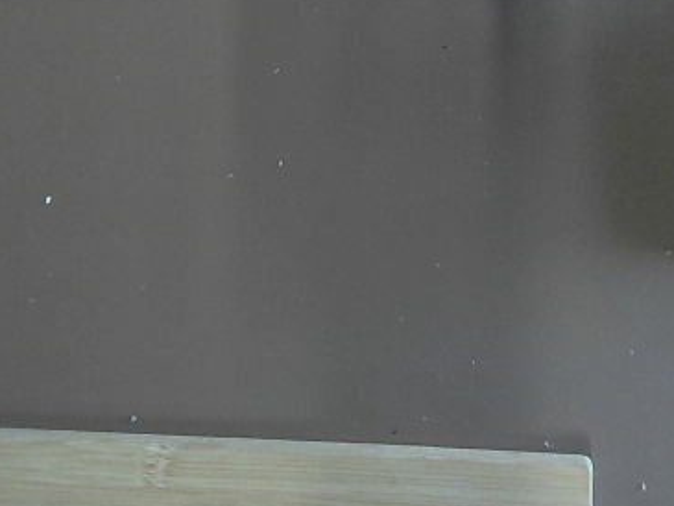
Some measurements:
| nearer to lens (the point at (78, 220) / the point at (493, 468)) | The point at (493, 468). |
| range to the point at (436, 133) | 37 cm. |
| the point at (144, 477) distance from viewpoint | 39 cm. |
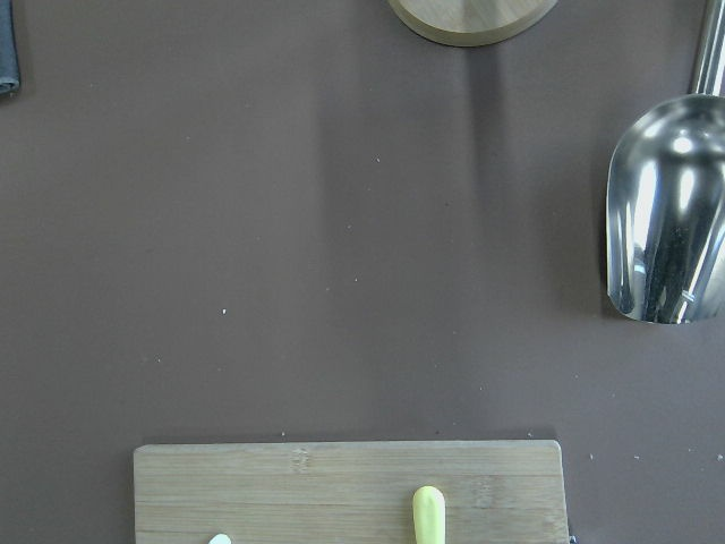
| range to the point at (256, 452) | 40 cm. |
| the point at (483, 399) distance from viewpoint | 38 cm. |
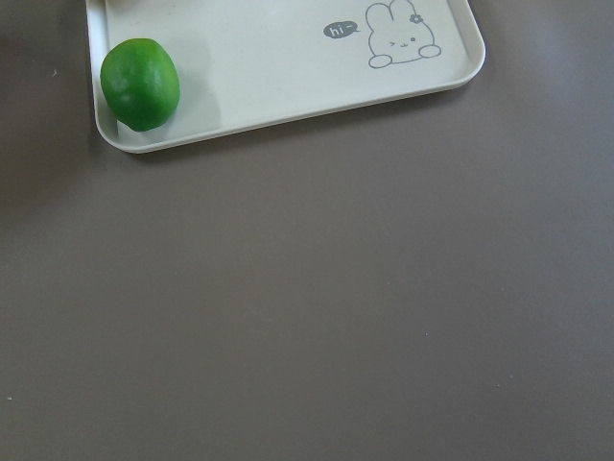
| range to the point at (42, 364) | 31 cm. |
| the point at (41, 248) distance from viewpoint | 33 cm. |
